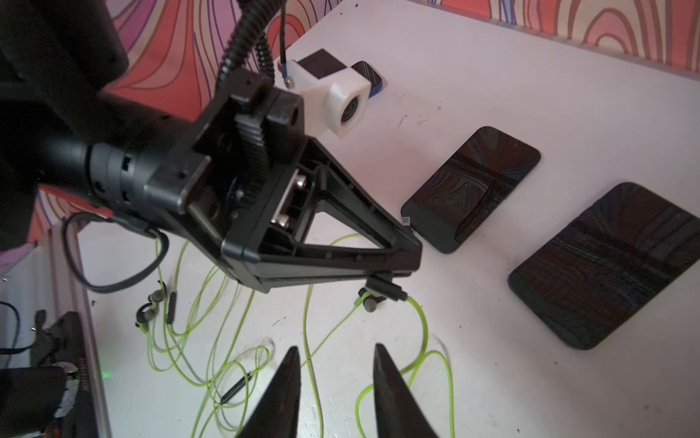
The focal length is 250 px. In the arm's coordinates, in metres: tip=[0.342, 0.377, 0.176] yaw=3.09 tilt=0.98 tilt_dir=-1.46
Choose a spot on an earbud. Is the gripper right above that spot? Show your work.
Earbud: pixel (369, 305)
Going straight down, the gripper lands at: (378, 361)
Gap right in the picture ≈ -0.004 m
Gap up in the picture ≈ 0.045 m
Picture right, in the arm's axes = (cos(yaw), sin(yaw)) = (cos(3.09), sin(3.09)) = (-0.999, 0.052)
Picture up, in the arm's axes = (-sin(yaw), cos(yaw)) = (-0.052, -0.999)
Move = gap right × picture right + gap up × picture up = -0.004 × (-0.999, 0.052) + 0.045 × (-0.052, -0.999) = (0.002, -0.045) m
New position = tip + move = (0.342, 0.377) + (0.002, -0.045) = (0.344, 0.332) m
Distance to move = √(0.002² + (-0.045)²) = 0.045 m
Lined up (within 0.02 m)? 0.045 ≥ 0.02, so no
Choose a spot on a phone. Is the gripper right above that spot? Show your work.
Phone: pixel (469, 190)
Going straight down, the gripper lands at: (378, 361)
Gap right in the picture ≈ 0.112 m
Gap up in the picture ≈ 0.156 m
Picture right, in the arm's axes = (cos(yaw), sin(yaw)) = (cos(3.09), sin(3.09)) = (-0.999, 0.052)
Picture up, in the arm's axes = (-sin(yaw), cos(yaw)) = (-0.052, -0.999)
Move = gap right × picture right + gap up × picture up = 0.112 × (-0.999, 0.052) + 0.156 × (-0.052, -0.999) = (-0.120, -0.150) m
New position = tip + move = (0.342, 0.377) + (-0.120, -0.150) = (0.222, 0.227) m
Distance to move = √((-0.120)² + (-0.150)²) = 0.192 m
Lined up (within 0.02 m)? 0.192 ≥ 0.02, so no
